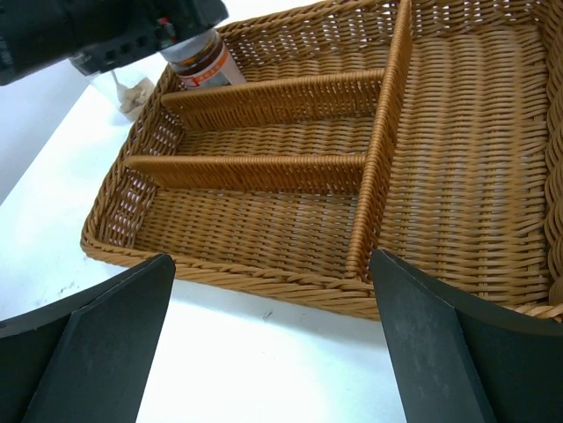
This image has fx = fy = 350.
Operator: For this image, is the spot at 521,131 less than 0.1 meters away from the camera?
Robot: no
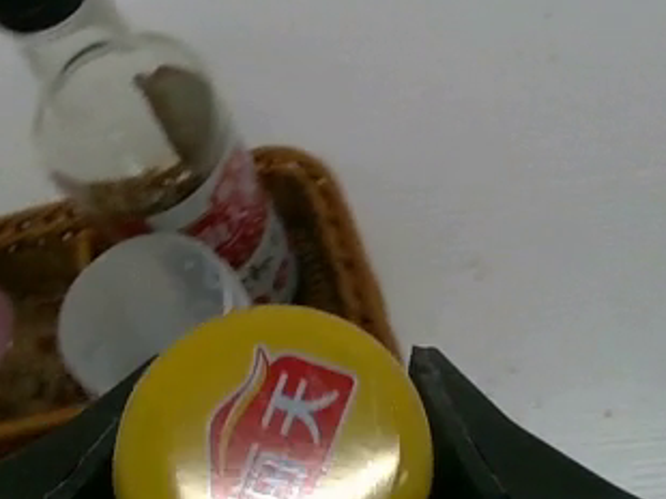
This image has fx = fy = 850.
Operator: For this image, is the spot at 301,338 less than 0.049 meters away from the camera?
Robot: no
